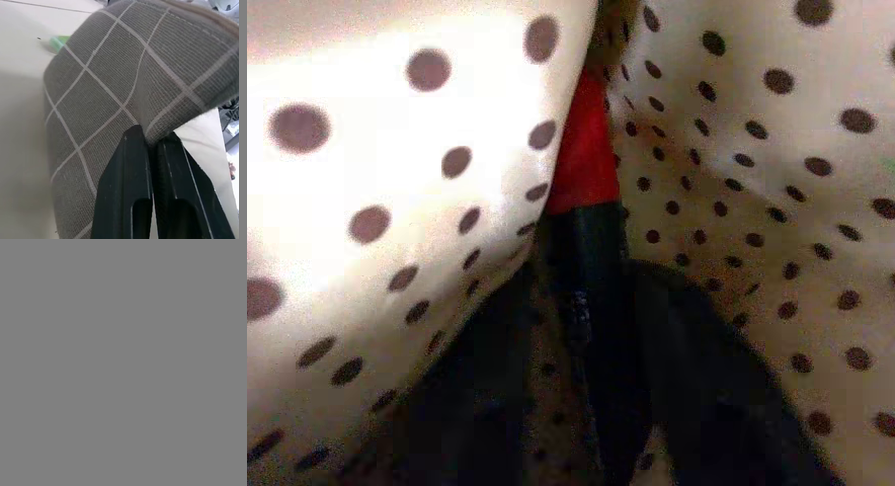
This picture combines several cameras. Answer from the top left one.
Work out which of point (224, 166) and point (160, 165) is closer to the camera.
point (160, 165)
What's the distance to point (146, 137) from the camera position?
0.077 meters
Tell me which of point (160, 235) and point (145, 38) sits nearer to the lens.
point (160, 235)
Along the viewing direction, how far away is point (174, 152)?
0.068 meters
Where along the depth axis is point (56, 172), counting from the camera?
0.135 meters
